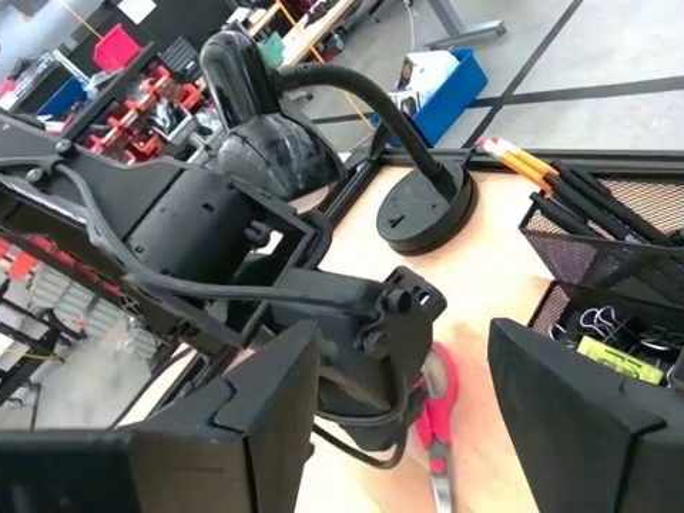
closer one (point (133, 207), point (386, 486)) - point (133, 207)
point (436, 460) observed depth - 34.9 cm
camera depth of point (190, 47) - 431.6 cm
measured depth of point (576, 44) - 207.9 cm
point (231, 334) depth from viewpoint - 24.2 cm
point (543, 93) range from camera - 202.8 cm
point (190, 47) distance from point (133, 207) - 467.5 cm
